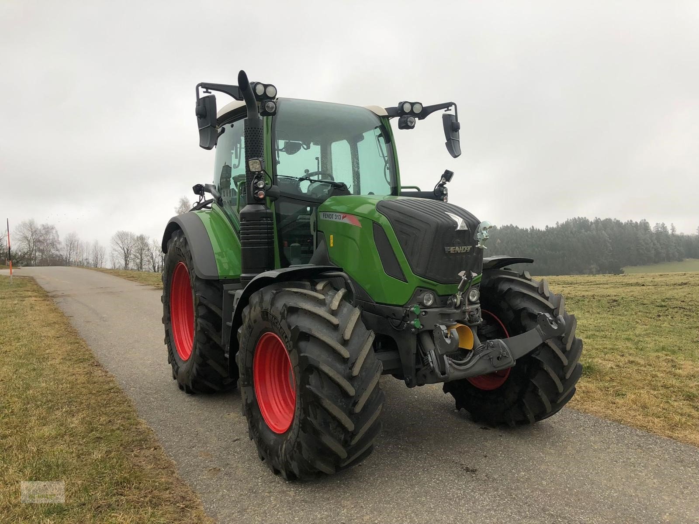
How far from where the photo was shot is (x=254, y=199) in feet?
12.7

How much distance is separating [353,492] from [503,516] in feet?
2.79

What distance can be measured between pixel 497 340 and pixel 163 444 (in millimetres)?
2536

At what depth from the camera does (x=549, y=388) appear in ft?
11.9

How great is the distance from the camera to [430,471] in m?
3.20

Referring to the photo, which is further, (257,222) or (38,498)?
(257,222)

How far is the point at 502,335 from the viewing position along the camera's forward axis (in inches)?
156

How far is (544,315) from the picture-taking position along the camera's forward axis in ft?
11.5

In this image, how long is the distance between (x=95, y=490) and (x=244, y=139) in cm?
272

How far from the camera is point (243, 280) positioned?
398cm

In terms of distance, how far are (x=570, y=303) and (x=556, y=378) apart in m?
8.96

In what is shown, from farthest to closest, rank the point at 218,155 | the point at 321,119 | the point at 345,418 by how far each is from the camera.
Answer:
the point at 218,155 > the point at 321,119 > the point at 345,418

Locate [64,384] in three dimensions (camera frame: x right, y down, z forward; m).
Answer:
(-2.89, 1.24, 5.08)

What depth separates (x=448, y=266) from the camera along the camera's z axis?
3.31 meters

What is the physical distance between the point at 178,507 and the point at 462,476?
170cm

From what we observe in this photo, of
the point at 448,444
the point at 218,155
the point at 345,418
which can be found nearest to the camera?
the point at 345,418

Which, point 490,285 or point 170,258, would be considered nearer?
point 490,285

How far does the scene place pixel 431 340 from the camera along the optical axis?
324cm

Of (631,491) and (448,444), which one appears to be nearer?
(631,491)

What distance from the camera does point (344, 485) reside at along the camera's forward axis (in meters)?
3.05

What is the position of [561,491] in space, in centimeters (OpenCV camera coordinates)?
(123, 134, 292)

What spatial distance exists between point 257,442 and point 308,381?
839 mm

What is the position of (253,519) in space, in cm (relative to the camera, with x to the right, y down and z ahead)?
(-52, 139, 270)
